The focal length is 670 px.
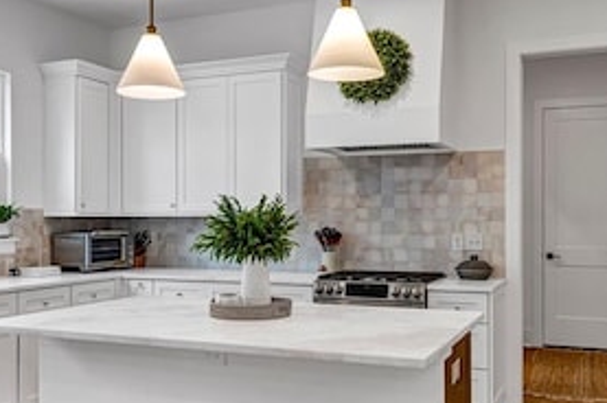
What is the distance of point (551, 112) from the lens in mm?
6410

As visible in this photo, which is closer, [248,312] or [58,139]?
[248,312]

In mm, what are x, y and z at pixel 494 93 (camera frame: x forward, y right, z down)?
(4588, 1309, -740)

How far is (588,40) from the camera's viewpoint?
170 inches

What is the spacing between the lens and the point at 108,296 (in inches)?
195

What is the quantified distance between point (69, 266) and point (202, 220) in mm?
1073

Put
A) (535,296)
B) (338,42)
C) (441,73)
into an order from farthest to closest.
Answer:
1. (535,296)
2. (441,73)
3. (338,42)

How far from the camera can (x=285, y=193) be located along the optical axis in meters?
4.88

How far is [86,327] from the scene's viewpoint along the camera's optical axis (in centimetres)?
253

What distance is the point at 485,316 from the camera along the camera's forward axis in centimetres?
393

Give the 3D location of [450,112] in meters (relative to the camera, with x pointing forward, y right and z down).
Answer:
(4.48, 0.98, -0.59)

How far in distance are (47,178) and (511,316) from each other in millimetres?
3546

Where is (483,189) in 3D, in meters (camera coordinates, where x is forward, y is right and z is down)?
(4.61, 1.24, -0.08)

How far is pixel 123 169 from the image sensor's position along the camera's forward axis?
5432mm

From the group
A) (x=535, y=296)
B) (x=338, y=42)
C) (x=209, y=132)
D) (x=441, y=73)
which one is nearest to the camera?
(x=338, y=42)

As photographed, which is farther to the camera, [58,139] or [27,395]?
[58,139]

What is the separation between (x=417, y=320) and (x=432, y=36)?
2280 mm

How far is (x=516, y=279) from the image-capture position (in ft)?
14.7

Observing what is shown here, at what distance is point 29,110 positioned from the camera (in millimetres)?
5079

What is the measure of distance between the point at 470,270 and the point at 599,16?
72.4 inches

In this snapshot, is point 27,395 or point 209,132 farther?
point 209,132

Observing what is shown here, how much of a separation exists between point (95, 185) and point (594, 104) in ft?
14.8

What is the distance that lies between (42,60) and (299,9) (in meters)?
2.00
